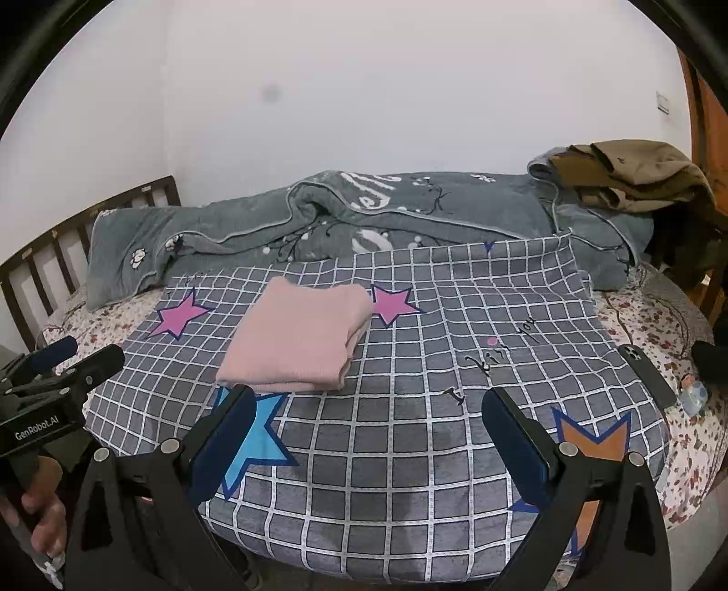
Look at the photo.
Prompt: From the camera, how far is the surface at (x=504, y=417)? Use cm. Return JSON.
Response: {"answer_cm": 8.8}

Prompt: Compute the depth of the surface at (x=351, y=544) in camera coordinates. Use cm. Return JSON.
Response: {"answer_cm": 20.6}

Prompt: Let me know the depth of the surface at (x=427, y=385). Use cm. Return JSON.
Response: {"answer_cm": 33.5}

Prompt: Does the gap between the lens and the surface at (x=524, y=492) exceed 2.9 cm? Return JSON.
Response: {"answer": true}

